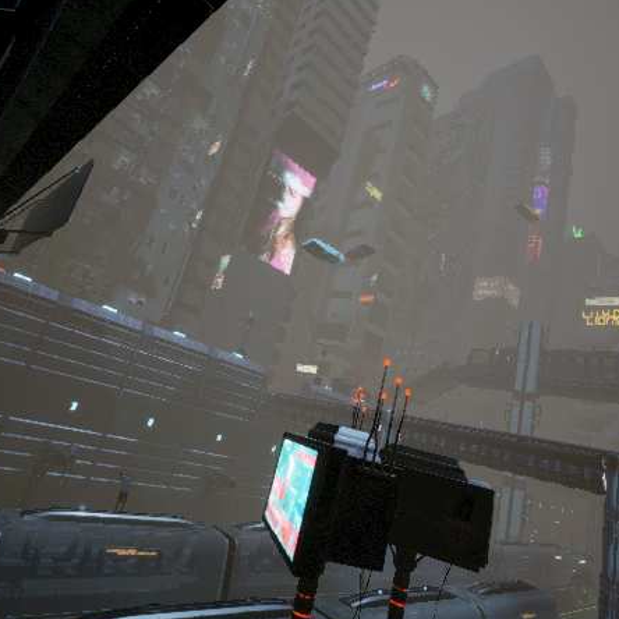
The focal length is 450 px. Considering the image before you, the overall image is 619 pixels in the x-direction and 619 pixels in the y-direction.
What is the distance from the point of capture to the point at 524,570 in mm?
38784

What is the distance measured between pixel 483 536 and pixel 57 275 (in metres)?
42.2

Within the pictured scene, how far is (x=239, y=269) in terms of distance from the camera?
51684 mm

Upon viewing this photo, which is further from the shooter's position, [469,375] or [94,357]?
[469,375]

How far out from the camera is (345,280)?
7856 cm

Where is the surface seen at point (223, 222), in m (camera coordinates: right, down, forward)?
(-10.40, -10.59, 53.91)

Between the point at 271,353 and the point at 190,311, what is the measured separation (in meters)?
10.8

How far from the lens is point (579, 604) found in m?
44.6

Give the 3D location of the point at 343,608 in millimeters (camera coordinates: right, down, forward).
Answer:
(1594, 13971, 21221)

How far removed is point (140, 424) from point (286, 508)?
29.3 meters

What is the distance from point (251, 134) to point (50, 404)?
4165 cm

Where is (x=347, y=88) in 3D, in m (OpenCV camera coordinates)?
(5.29, -30.70, 61.06)

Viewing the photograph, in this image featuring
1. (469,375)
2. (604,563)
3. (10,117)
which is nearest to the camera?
(10,117)

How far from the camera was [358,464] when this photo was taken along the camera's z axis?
18.9 ft

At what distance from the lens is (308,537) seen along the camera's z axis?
17.9ft

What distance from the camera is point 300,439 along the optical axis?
6944mm

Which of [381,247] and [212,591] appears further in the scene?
[381,247]

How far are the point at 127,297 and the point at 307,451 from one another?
4231 cm

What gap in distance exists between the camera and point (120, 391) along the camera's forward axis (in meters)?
31.8

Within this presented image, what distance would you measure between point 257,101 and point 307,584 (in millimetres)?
60311

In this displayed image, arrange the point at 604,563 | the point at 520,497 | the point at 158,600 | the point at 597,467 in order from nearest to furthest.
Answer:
the point at 158,600 → the point at 604,563 → the point at 597,467 → the point at 520,497

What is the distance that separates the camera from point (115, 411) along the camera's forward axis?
3153 cm

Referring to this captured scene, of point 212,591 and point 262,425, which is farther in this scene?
point 262,425
